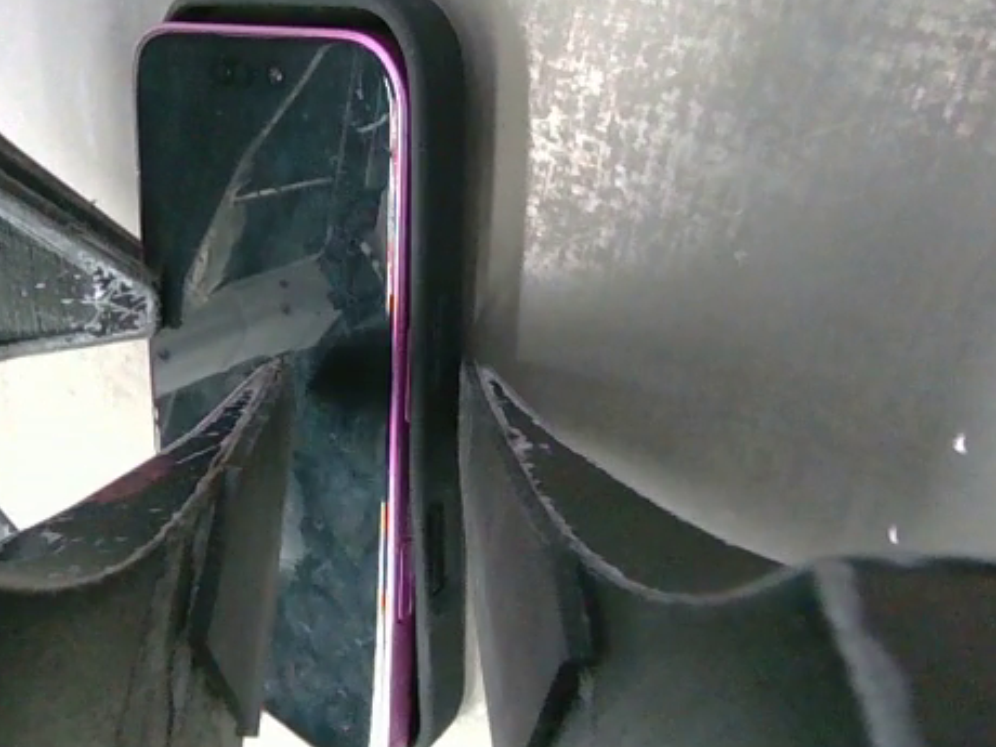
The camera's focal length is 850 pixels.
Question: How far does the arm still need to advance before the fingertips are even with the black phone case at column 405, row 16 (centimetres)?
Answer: Still 3.4 centimetres.

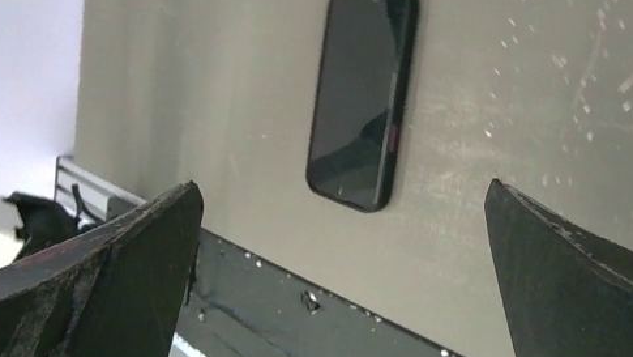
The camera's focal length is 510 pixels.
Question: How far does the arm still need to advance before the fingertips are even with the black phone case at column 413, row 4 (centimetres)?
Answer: Still 18.5 centimetres.

